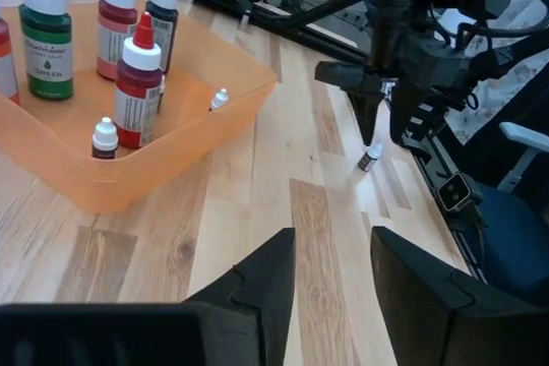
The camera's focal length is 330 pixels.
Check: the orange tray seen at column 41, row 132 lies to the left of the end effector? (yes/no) yes
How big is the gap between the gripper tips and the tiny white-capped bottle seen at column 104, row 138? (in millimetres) 237 millimetres
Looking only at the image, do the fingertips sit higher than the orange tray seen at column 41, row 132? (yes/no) no
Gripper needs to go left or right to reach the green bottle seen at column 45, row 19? left
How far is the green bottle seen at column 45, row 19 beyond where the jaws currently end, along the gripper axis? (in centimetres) 19.8 centimetres
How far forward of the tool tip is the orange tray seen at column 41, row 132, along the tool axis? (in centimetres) 11.7 centimetres
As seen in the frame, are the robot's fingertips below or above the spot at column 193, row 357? above
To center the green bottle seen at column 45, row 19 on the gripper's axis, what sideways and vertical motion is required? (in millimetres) 223 millimetres to the left, 92 millimetres up
